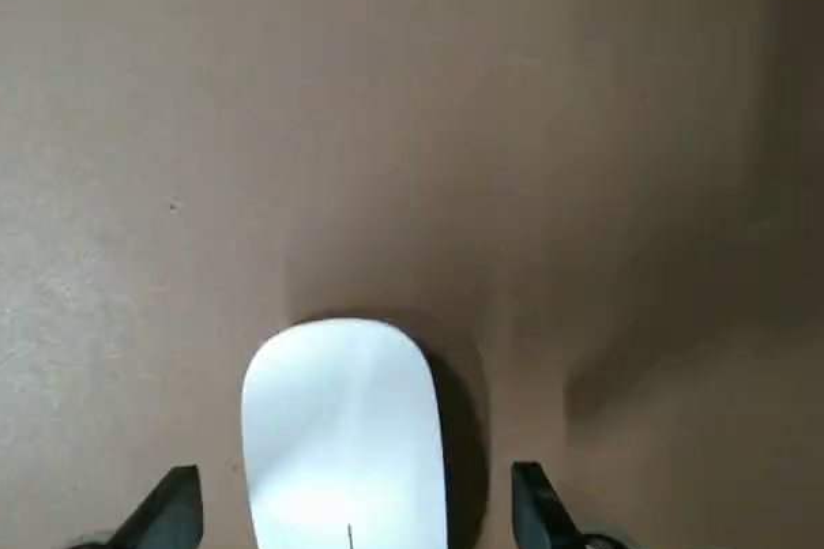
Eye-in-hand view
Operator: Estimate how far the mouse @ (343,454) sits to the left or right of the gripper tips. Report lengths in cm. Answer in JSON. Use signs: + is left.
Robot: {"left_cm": 0.5}
